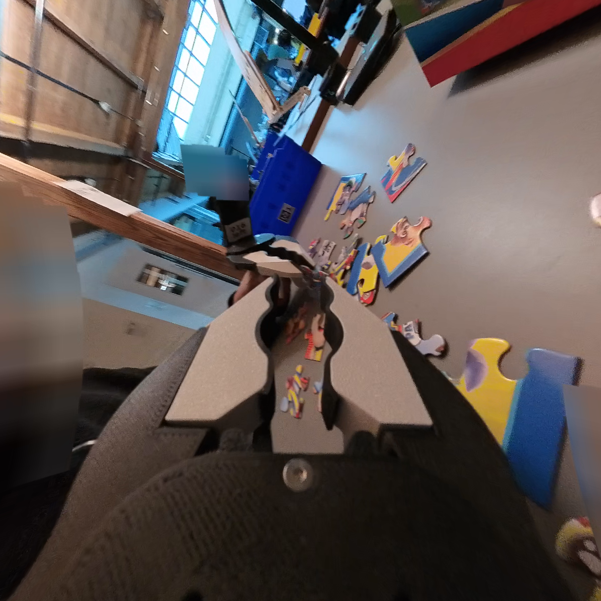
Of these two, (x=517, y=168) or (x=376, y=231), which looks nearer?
(x=517, y=168)

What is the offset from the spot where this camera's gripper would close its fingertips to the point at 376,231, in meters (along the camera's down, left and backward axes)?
(-0.059, -0.080, -0.116)

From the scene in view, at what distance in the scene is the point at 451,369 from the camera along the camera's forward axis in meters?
0.14

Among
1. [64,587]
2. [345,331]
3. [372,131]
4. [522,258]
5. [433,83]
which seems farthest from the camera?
[372,131]

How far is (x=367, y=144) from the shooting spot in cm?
37.3

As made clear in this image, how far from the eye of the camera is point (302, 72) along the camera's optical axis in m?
3.56

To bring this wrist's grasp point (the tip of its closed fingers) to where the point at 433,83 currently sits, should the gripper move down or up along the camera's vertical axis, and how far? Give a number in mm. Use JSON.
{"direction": "up", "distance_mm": 186}

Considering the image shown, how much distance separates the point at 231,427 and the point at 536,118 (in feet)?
0.75

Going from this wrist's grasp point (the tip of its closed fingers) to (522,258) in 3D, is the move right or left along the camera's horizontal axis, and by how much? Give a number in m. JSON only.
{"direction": "right", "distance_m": 0.115}

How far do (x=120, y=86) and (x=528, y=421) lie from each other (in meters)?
6.72

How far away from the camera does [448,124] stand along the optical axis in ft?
0.73

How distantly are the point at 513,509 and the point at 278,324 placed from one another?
1.346ft

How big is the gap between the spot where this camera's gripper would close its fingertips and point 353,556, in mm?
125

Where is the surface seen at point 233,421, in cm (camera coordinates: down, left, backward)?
(3.2, 1.8, -6.6)

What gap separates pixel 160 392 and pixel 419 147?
0.976 ft

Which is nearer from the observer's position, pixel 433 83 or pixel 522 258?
pixel 522 258

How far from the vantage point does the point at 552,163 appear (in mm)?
133

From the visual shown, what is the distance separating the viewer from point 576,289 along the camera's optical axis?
107 mm

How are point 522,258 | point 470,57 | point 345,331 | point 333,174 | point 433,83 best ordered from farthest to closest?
1. point 333,174
2. point 433,83
3. point 470,57
4. point 522,258
5. point 345,331

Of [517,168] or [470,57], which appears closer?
[517,168]

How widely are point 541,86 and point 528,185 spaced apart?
0.230 ft

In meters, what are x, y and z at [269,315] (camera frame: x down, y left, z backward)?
(0.006, 0.013, -0.105)

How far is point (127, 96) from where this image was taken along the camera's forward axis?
4773 millimetres

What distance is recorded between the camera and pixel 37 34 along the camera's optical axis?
2.50 m

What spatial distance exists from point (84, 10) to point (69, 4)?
0.30 m

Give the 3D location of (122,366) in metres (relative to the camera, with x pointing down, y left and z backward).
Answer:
(0.951, 2.585, -3.657)

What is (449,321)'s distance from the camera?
15.4 centimetres
